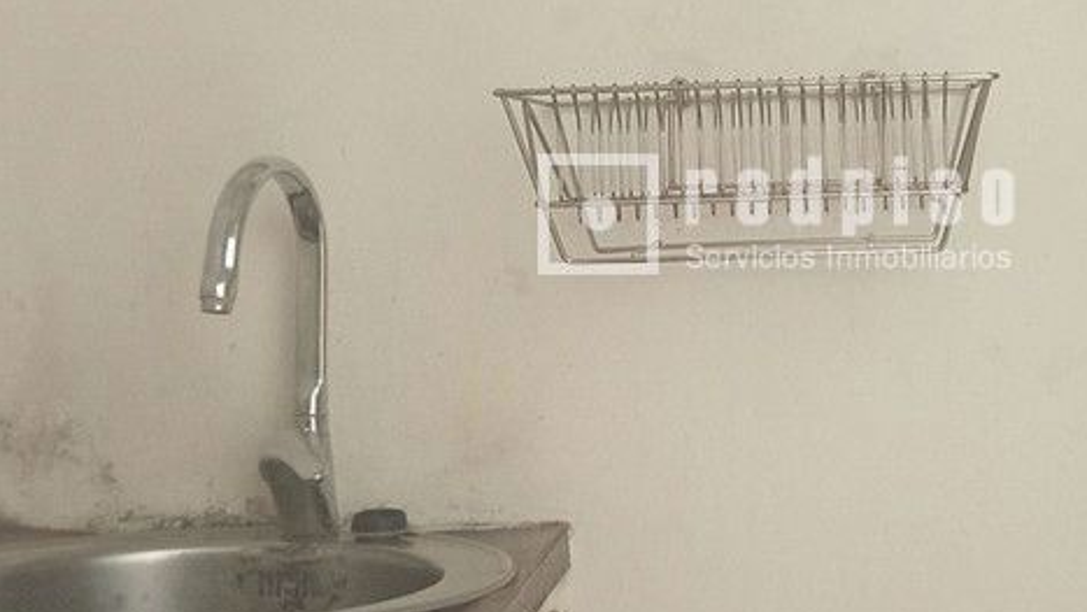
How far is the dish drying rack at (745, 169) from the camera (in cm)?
160.5
